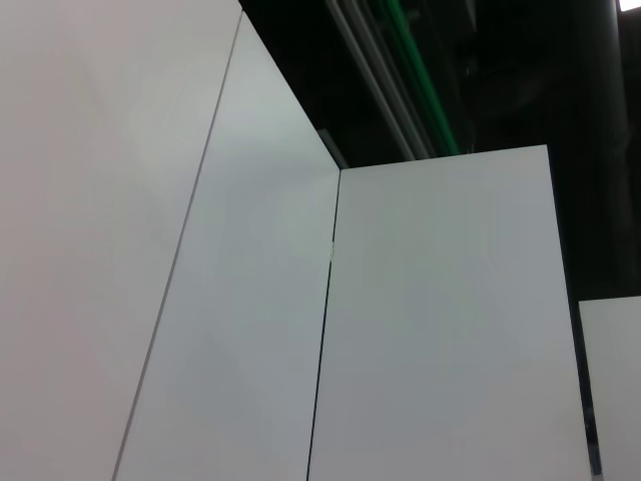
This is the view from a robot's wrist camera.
Length of the straight line joining the surface at (571, 465) and the surface at (181, 29)?
754 mm
For this photo, is the surface at (181, 29) or the surface at (535, 157) closer to the camera?
the surface at (181, 29)
Quick one: depth of the surface at (462, 367)?
959 mm
How far is the surface at (462, 367) from the surface at (195, 285)?
474 mm
What depth would a depth sensor at the camera report for the surface at (571, 465)?
831 mm
